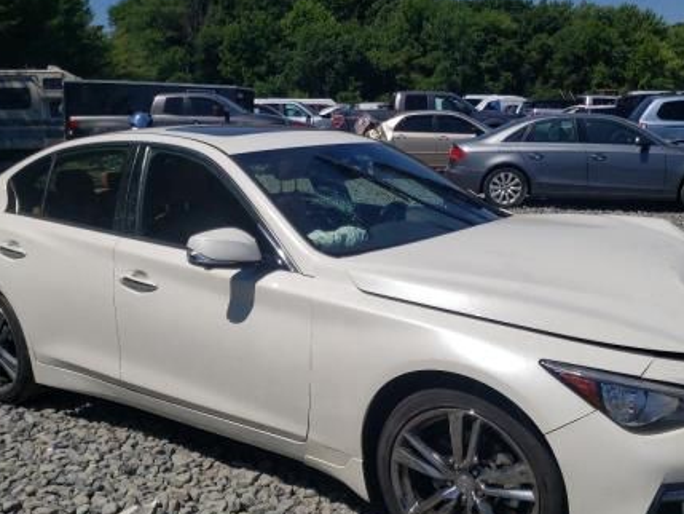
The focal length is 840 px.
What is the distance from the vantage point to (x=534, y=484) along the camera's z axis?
2805 mm

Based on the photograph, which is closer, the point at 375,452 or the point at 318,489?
the point at 375,452

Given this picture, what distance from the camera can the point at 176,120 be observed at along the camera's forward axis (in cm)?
2033

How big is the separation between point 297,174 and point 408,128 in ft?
47.8

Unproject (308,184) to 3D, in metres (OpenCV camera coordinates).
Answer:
(-0.15, -0.34, 3.93)

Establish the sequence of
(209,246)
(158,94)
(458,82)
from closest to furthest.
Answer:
(209,246) → (158,94) → (458,82)

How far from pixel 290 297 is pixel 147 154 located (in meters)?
1.29

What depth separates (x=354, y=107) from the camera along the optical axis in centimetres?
3397

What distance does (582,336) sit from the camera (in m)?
2.80

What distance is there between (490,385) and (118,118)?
19834 mm

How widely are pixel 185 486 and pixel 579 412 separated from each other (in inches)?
78.9

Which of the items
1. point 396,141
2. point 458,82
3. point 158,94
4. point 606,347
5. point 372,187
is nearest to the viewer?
point 606,347

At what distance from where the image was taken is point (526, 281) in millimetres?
3144

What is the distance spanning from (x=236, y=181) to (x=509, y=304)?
1445mm

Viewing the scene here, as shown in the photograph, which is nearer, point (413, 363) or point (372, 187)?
point (413, 363)

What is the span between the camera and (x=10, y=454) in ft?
14.0

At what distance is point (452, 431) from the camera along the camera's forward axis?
9.79ft

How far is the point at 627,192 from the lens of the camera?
12871mm

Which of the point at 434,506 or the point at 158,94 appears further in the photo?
the point at 158,94

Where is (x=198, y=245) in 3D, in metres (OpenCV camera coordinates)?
(-0.58, -0.05, 3.43)

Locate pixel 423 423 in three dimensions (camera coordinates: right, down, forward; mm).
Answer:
(298, 610, 3043)

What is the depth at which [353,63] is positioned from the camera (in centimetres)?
7602

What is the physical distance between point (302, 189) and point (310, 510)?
4.73ft
